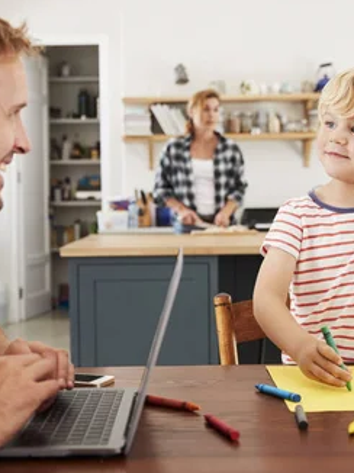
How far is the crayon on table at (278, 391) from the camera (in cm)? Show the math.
Opposite edges: (255, 385), (301, 400)
True size ≈ 6.7 cm
Size in the image = sqrt((301 - 255)^2 + (400 - 385)^2) = 48 px
Focal length ≈ 720 px
Distance = focal length * true size / size in the image = 720 * 6.7 / 48 = 100.5 cm
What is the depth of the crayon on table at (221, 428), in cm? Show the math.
Opposite edges: (203, 417), (239, 439)
True size ≈ 5.0 cm
Size in the image = sqrt((239 - 203)^2 + (439 - 417)^2) = 42 px
Distance = focal length * true size / size in the image = 720 * 5.0 / 42 = 85.7 cm
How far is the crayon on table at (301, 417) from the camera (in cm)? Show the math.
Opposite edges: (296, 404), (305, 430)
True size ≈ 3.4 cm
Size in the image = sqrt((305 - 296)^2 + (430 - 404)^2) = 28 px
Distance = focal length * true size / size in the image = 720 * 3.4 / 28 = 87.4 cm
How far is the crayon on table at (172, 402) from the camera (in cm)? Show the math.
Opposite edges: (145, 399), (200, 409)
True size ≈ 7.5 cm
Size in the image = sqrt((200 - 145)^2 + (409 - 399)^2) = 56 px
Distance = focal length * true size / size in the image = 720 * 7.5 / 56 = 96.4 cm
